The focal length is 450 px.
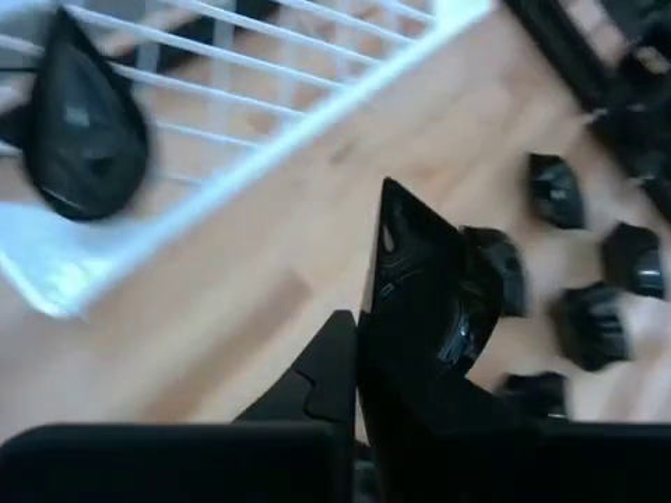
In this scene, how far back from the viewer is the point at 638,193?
62.9cm

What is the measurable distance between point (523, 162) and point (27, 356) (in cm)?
52.4

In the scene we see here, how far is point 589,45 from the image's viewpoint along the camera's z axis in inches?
24.60

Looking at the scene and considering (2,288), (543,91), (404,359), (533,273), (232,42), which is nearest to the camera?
(404,359)

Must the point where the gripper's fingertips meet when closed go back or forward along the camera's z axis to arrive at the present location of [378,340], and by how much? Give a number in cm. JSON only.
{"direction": "back", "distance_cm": 2.2}

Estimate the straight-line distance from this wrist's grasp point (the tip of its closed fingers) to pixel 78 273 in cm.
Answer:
12.6

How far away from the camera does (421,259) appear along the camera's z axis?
12.6 centimetres

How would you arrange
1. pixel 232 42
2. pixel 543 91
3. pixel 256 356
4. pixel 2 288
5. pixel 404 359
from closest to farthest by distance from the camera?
pixel 404 359 → pixel 2 288 → pixel 256 356 → pixel 232 42 → pixel 543 91

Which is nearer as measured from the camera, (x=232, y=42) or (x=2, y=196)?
(x=2, y=196)

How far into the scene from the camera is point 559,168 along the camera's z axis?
1.718 feet

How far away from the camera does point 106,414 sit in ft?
0.977

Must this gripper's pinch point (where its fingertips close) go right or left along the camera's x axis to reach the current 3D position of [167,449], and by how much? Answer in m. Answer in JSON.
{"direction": "left", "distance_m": 0.018}

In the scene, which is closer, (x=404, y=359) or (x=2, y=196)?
(x=404, y=359)

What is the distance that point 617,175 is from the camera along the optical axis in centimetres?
61.7

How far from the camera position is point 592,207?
579 mm

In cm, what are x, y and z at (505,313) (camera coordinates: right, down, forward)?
(16.5, 6.1, 44.6)

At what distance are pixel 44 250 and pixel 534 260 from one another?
478 millimetres

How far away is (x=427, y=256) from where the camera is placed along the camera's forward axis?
0.127 meters

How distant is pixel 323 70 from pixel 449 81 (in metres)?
0.160

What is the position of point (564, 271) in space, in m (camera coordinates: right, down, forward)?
(0.262, 0.023, 0.529)

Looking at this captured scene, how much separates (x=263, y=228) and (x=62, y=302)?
0.218m

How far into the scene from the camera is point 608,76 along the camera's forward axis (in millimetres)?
628

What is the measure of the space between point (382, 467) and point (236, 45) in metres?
0.408

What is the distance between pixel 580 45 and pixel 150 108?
0.568 metres

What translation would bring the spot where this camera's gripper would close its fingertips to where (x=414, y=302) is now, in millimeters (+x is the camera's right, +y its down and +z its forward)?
(16, -7, 12)

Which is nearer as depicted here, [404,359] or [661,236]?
[404,359]

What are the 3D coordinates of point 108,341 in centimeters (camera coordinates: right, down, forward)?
(-15.9, 6.3, 30.8)
